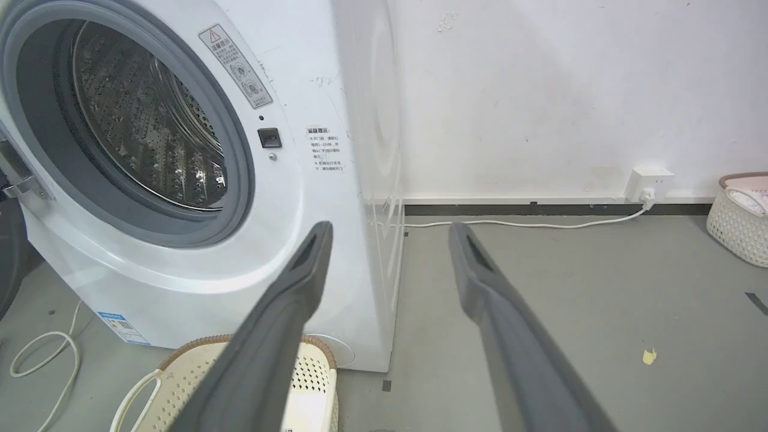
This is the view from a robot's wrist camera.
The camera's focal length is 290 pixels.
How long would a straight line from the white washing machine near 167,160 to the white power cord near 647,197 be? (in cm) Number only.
118.8
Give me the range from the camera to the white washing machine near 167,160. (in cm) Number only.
58.0
